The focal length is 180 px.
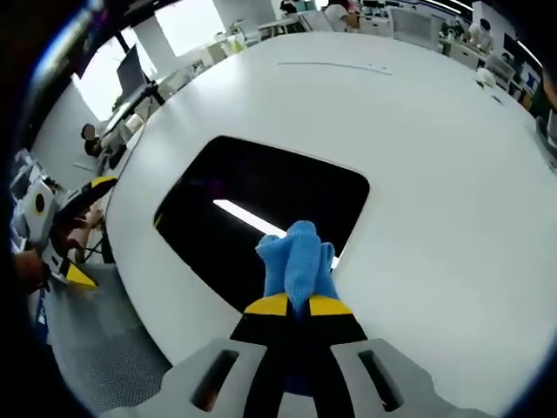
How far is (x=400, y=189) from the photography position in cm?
14.9

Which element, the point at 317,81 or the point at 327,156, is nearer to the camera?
the point at 327,156

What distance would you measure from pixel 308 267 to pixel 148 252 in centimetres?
21.3

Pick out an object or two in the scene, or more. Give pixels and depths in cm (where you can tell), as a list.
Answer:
- mirror (261, 200)
- cloth (298, 261): 10.7 cm

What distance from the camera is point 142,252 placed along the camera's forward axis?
18.8cm

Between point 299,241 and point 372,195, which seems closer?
point 299,241

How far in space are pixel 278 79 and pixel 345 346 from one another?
0.416 meters

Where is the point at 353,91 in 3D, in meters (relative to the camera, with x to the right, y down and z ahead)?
(0.103, -0.195, 0.236)

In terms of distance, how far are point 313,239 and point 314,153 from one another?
0.109m

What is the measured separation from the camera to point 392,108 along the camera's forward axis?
203 mm

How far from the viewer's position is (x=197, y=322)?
135 millimetres

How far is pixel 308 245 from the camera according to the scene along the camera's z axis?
0.113 m

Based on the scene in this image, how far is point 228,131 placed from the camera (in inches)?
9.81

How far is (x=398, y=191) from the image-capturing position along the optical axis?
149 millimetres

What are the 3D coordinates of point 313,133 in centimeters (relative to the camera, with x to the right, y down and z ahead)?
(2.9, -9.5, 20.4)

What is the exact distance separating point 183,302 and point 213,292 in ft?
0.143

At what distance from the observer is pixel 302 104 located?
24.1 centimetres

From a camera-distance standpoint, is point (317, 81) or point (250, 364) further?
point (317, 81)
